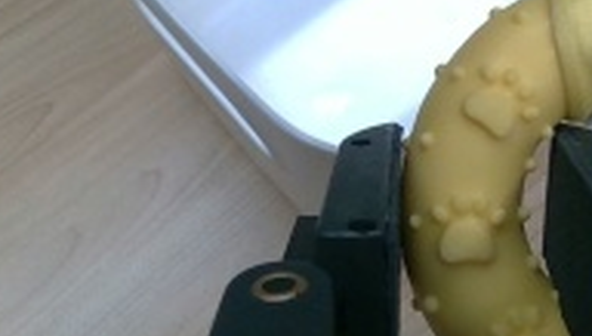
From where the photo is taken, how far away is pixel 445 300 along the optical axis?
90 mm

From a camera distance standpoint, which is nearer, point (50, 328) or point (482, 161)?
point (482, 161)

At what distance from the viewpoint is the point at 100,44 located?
35.3 cm

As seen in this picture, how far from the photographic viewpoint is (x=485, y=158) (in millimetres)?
88

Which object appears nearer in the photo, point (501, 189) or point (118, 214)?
point (501, 189)

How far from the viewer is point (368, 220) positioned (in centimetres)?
7.8

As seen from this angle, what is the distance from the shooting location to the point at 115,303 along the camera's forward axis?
307 mm

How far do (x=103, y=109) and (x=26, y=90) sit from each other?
0.039 metres

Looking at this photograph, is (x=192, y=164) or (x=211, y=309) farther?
(x=192, y=164)

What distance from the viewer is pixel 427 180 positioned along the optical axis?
0.091 m

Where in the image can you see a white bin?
[266, 103]

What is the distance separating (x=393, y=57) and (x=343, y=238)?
265 mm

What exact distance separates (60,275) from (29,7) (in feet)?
0.468

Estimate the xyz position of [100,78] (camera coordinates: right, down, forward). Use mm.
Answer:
(-94, -44, 346)

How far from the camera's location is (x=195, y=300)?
30.3cm

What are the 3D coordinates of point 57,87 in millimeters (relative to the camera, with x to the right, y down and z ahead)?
(-113, -39, 347)

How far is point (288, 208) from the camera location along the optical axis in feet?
1.027

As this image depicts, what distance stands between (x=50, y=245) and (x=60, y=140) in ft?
0.165
